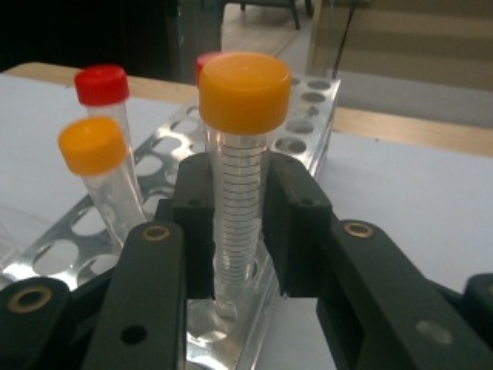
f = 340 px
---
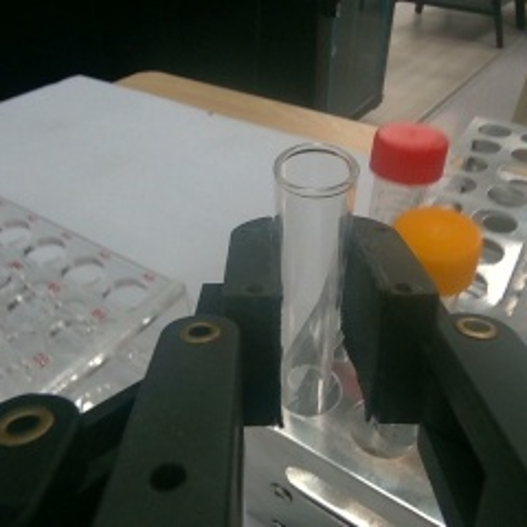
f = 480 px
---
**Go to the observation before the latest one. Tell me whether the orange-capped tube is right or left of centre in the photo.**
left

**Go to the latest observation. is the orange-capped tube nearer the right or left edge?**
right

